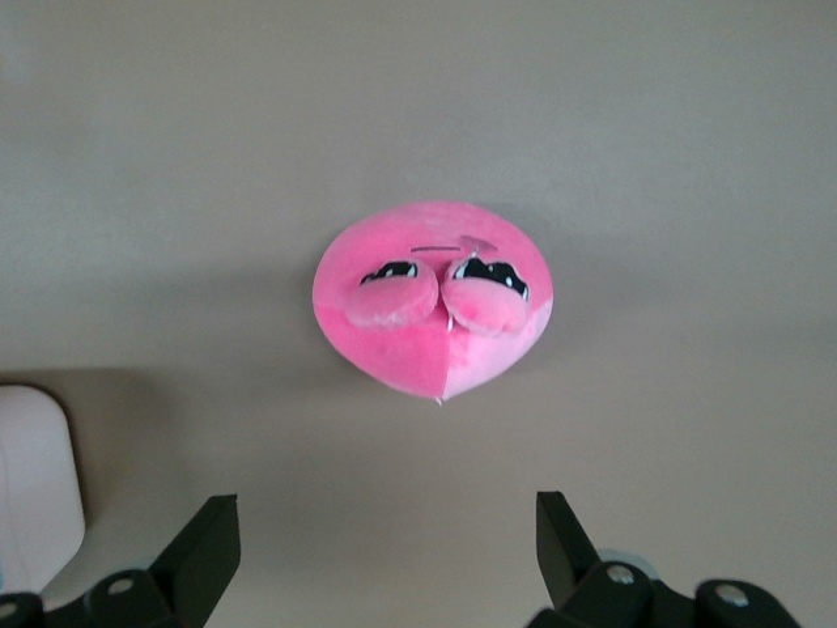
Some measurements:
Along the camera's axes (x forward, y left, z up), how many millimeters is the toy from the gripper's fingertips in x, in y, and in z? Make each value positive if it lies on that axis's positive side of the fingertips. (137, -19, 71)
